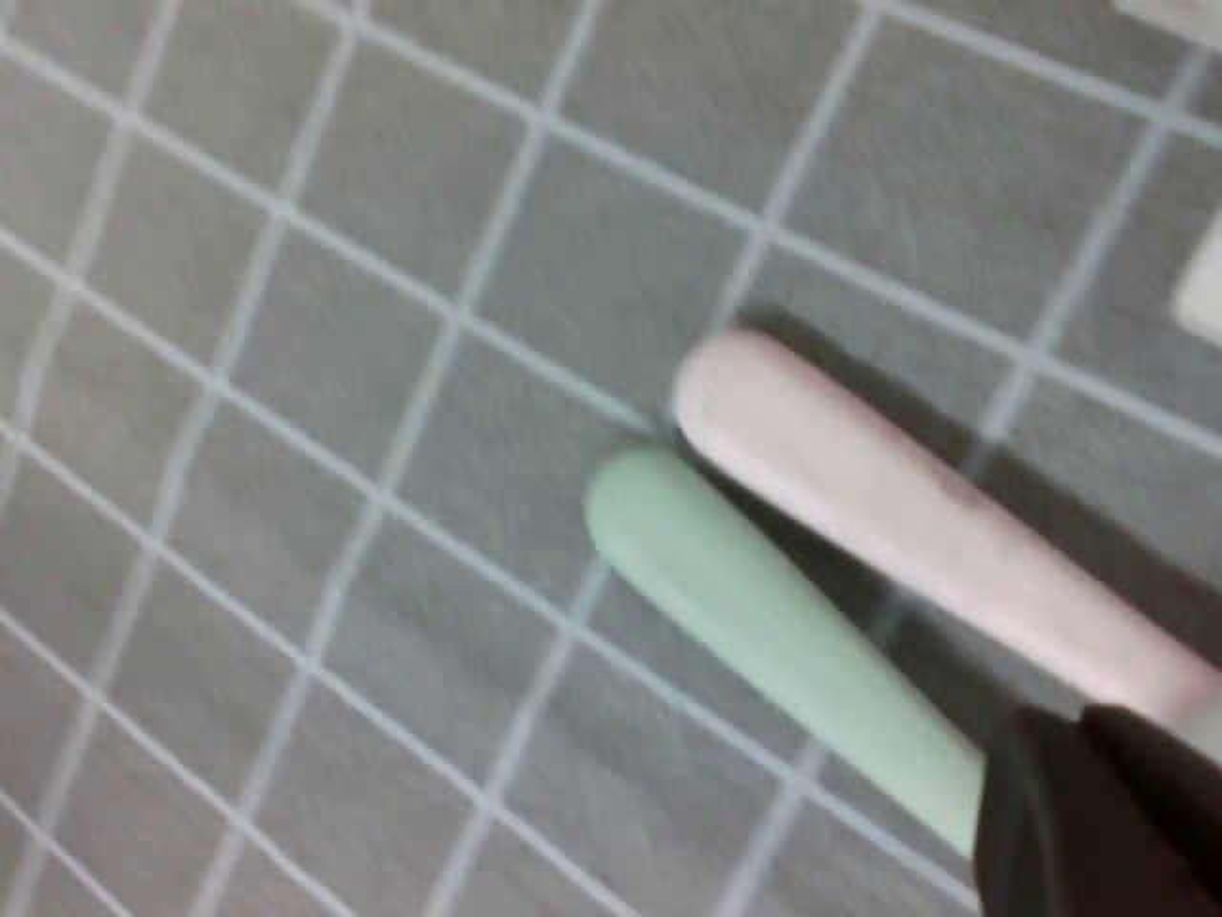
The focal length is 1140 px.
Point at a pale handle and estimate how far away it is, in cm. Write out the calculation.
Position in the image: (673, 535)
Endpoints: (759, 690), (834, 608)
Size in pixels = √((834 − 759)² + (690 − 608)²) = 111 px
Actual size ≈ 2.0 cm
Distance = focal length × actual size ÷ size in pixels = 1140 × 2.0 ÷ 111 = 20.5 cm
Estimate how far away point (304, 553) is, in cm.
25.8
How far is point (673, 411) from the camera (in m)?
0.220
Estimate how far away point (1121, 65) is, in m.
0.187
